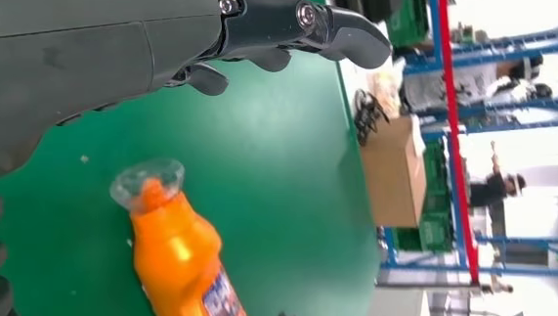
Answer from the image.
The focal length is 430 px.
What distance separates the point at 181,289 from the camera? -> The depth is 37.7 centimetres.
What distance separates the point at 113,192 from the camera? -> Looks like 37.8 centimetres.
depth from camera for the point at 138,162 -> I'd say 41.2 centimetres.
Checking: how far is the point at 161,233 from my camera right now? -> The point at 161,233 sits about 37.5 centimetres away.
